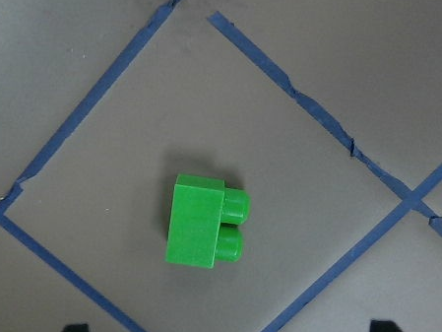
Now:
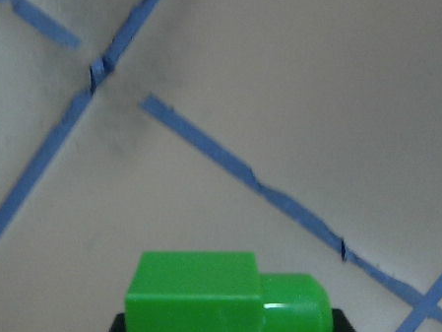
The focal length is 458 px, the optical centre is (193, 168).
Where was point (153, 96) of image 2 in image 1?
[218, 13]
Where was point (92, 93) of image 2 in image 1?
[173, 6]
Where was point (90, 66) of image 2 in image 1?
out of view
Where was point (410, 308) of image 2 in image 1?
[400, 200]
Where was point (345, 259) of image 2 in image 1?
[352, 155]
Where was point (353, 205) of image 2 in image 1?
[364, 113]
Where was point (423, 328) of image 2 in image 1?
[408, 217]
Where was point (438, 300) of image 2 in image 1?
[423, 197]
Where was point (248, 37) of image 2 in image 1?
out of view
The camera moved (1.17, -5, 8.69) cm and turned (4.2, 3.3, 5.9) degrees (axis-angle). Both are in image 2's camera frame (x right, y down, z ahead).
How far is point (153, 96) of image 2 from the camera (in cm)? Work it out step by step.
Same point in image 1: (218, 13)
Lens distortion: small
Without the rotation = (218, 13) rotated by (-4.2, -3.3, -5.9) degrees = (177, 49)
Parallax in y = 49 − 96 = -47 px
Pixels from centre = 49 − 168 = -119 px
Depth = (focal length × move down − pixels from centre × move ahead) / parallax = (458 × (-5) − (-119) × 8.69) / (-47) = (-2290 − (-1034.11)) / (-47) = -1255.89 / (-47) = 26.7 cm
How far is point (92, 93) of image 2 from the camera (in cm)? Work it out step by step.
Same point in image 1: (173, 6)
Lens distortion: small
Without the rotation = (173, 6) rotated by (-4.2, -3.3, -5.9) degrees = (133, 46)
Parallax in y = 46 − 93 = -47 px
Pixels from centre = 46 − 168 = -122 px
Depth = (focal length × move down − pixels from centre × move ahead) / parallax = (458 × (-5) − (-122) × 8.69) / (-47) = (-2290 − (-1060.18)) / (-47) = -1229.82 / (-47) = 26.2 cm
